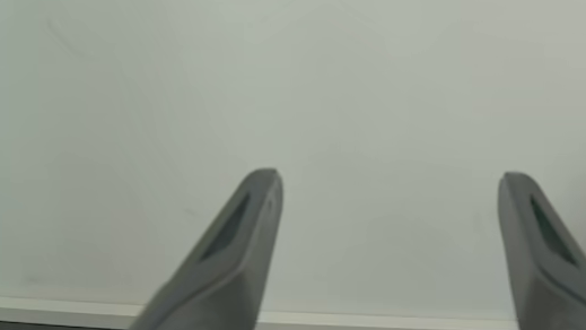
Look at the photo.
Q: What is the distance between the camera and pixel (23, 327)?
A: 70.1 cm
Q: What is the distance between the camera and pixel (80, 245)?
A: 61.3 cm
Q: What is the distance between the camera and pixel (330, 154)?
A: 48.1 cm
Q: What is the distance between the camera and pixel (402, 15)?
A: 40.3 cm
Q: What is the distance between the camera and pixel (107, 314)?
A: 64.1 cm
